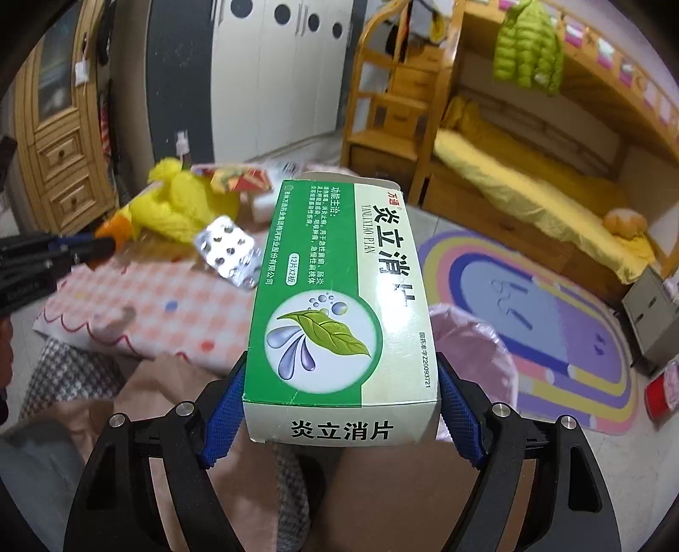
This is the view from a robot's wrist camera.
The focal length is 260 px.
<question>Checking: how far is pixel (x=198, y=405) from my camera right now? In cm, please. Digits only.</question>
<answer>7.3</answer>
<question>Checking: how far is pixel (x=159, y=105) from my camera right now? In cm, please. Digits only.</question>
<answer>72.7</answer>
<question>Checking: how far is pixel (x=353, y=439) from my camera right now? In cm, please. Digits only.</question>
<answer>9.4</answer>
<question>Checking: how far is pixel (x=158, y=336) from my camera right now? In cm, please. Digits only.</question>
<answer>19.7</answer>
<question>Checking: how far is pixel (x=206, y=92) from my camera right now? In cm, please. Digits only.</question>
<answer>91.1</answer>
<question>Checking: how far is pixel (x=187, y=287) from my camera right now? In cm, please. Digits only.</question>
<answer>24.9</answer>
